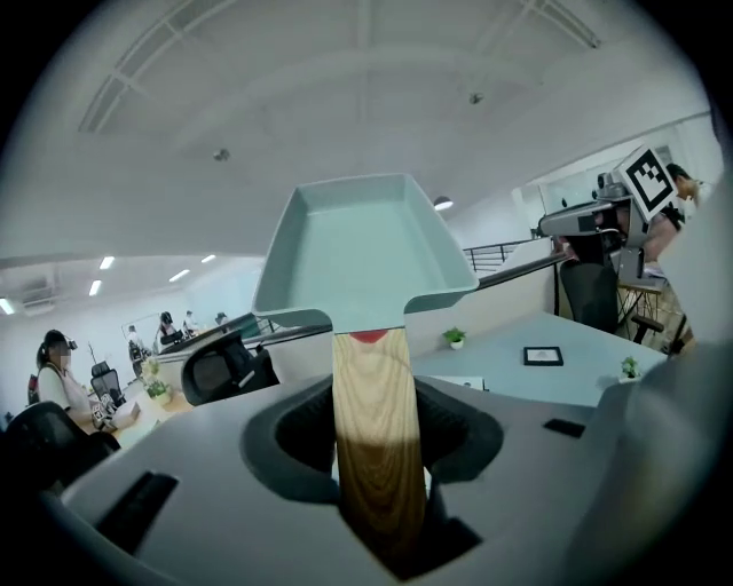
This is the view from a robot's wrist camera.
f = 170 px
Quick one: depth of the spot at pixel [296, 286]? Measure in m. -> 0.148 metres or so.
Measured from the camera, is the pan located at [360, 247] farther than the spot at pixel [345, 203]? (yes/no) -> No
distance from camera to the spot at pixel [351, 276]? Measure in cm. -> It's about 15.1 centimetres away.
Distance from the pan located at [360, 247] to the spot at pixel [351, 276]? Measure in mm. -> ~35 millimetres
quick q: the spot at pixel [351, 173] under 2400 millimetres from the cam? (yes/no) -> No
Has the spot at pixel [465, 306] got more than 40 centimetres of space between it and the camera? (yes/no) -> Yes
